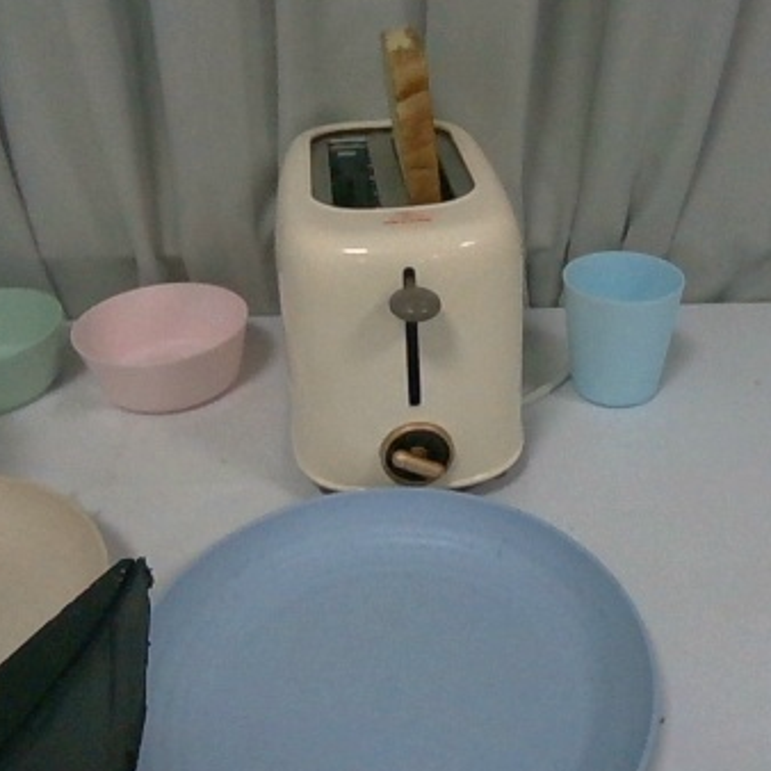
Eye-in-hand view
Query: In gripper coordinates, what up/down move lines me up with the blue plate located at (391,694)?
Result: It's 258 millimetres down in the gripper's frame.
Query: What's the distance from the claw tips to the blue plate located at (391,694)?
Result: 325 millimetres away.
